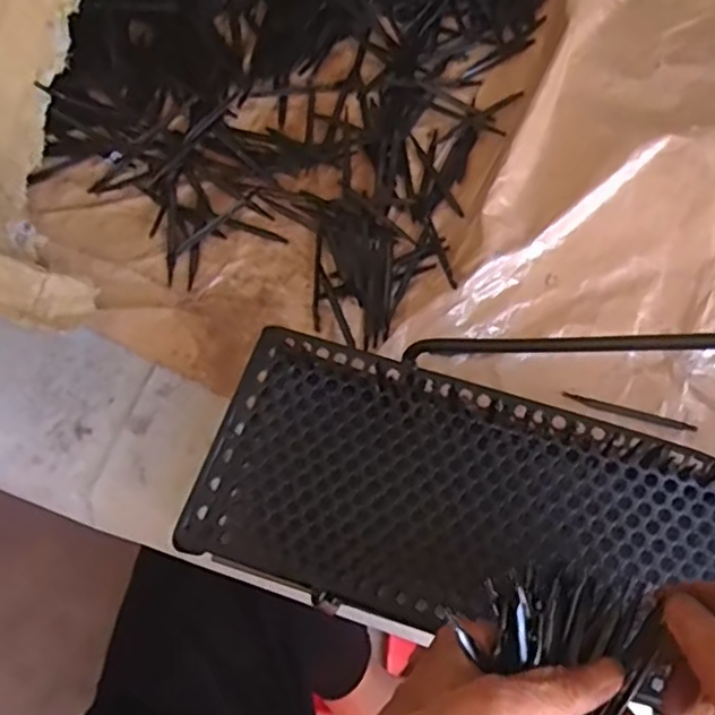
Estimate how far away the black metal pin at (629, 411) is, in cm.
50.5
